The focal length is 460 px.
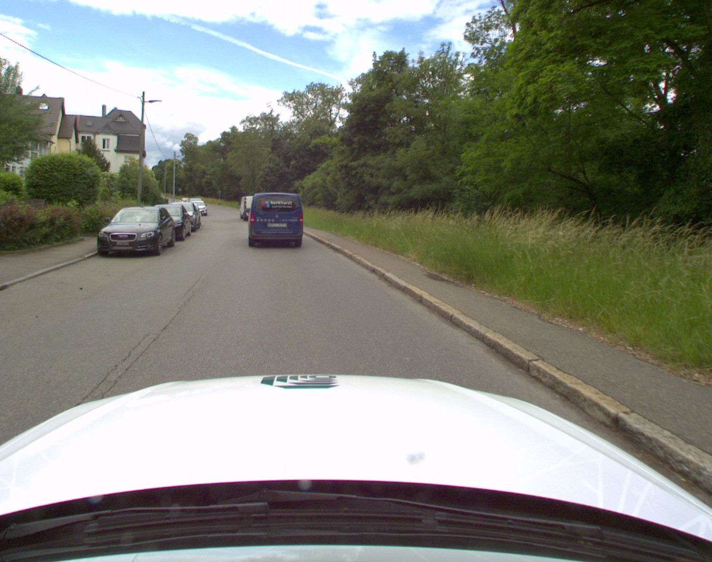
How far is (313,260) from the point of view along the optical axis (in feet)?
40.5

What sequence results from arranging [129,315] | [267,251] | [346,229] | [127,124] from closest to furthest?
[129,315]
[267,251]
[346,229]
[127,124]

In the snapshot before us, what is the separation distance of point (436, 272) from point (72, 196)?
1541cm

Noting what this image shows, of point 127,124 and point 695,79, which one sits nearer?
point 695,79

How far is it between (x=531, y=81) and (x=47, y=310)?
1085 cm

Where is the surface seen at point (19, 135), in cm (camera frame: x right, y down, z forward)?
(-2180, -902, 2605)

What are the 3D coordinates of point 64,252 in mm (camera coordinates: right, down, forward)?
(-8262, -729, 12105)

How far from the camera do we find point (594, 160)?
620 inches

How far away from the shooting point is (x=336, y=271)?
1032 centimetres

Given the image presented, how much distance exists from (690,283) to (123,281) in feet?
29.5

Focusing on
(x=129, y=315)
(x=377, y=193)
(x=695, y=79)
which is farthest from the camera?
(x=377, y=193)

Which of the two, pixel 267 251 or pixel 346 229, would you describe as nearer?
pixel 267 251

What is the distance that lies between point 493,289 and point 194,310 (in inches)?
187

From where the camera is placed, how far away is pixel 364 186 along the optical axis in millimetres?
26056

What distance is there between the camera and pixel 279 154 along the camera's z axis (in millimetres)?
61177

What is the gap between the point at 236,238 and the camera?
19130mm

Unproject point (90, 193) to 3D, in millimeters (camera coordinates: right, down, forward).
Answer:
(-11368, -3578, 18051)

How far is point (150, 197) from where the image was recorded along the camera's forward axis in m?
43.2

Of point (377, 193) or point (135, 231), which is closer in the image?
point (135, 231)

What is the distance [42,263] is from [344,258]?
759 centimetres

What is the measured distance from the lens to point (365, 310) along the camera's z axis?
677 cm

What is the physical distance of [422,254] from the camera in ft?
38.1

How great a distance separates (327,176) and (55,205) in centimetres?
3147
